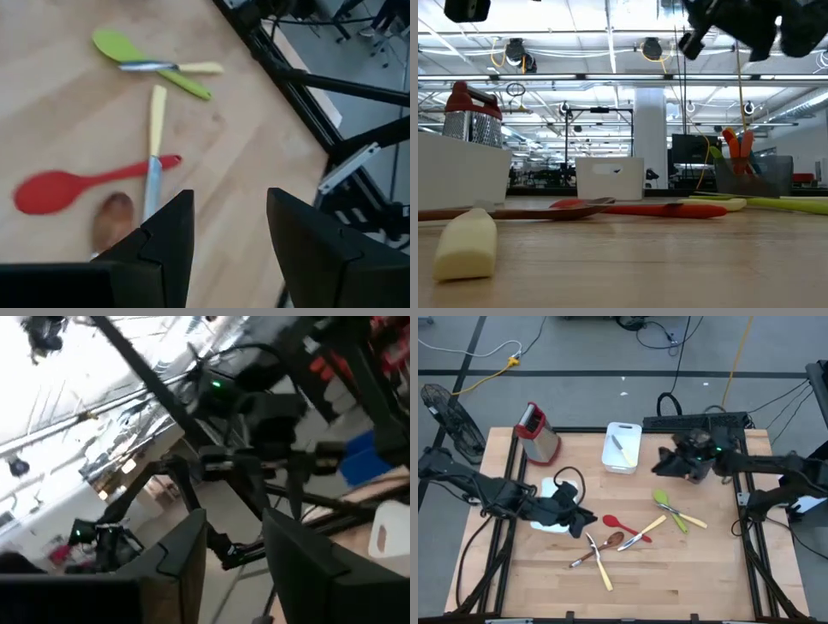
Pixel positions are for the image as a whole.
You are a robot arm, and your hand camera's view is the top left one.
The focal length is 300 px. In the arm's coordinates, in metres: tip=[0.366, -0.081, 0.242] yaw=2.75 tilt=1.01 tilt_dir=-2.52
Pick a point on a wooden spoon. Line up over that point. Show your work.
Wooden spoon: pixel (116, 219)
Where the gripper would land: (45, 255)
Gap right in the image ≈ 0.058 m
Gap up in the image ≈ 0.039 m
Image right, in the arm's axes = (cos(yaw), sin(yaw)) = (cos(2.75), sin(2.75)) = (-0.924, 0.382)
Image up, in the arm's axes = (-sin(yaw), cos(yaw)) = (-0.382, -0.924)
Move = gap right × image right + gap up × image up = 0.058 × (-0.924, 0.382) + 0.039 × (-0.382, -0.924) = (-0.068, -0.014) m
Goal = tip + move = (0.366, -0.081) + (-0.068, -0.014) = (0.298, -0.095) m
Length of the move = √((-0.068)² + (-0.014)²) = 0.069 m
Lined up before moving (within 0.02 m)? 0.069 ≥ 0.02, so no
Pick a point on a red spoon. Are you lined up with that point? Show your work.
Red spoon: pixel (57, 190)
Where the gripper would land: (45, 255)
Gap right in the image ≈ -0.003 m
Gap up in the image ≈ 0.063 m
Image right, in the arm's axes = (cos(yaw), sin(yaw)) = (cos(2.75), sin(2.75)) = (-0.924, 0.382)
Image up, in the arm's axes = (-sin(yaw), cos(yaw)) = (-0.382, -0.924)
Move = gap right × image right + gap up × image up = -0.003 × (-0.924, 0.382) + 0.063 × (-0.382, -0.924) = (-0.021, -0.059) m
Goal = tip + move = (0.366, -0.081) + (-0.021, -0.059) = (0.345, -0.140) m
Length of the move = √((-0.021)² + (-0.059)²) = 0.063 m
Lined up (within 0.02 m)? 0.063 ≥ 0.02, so no
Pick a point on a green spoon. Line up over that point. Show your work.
Green spoon: pixel (126, 50)
Where the gripper would land: (45, 255)
Gap right in the image ≈ 0.042 m
Gap up in the image ≈ 0.270 m
Image right, in the arm's axes = (cos(yaw), sin(yaw)) = (cos(2.75), sin(2.75)) = (-0.924, 0.382)
Image up, in the arm's axes = (-sin(yaw), cos(yaw)) = (-0.382, -0.924)
Move = gap right × image right + gap up × image up = 0.042 × (-0.924, 0.382) + 0.270 × (-0.382, -0.924) = (-0.142, -0.233) m
Goal = tip + move = (0.366, -0.081) + (-0.142, -0.233) = (0.224, -0.314) m
Length of the move = √((-0.142)² + (-0.233)²) = 0.273 m
Lined up before moving (within 0.02 m)? 0.273 ≥ 0.02, so no
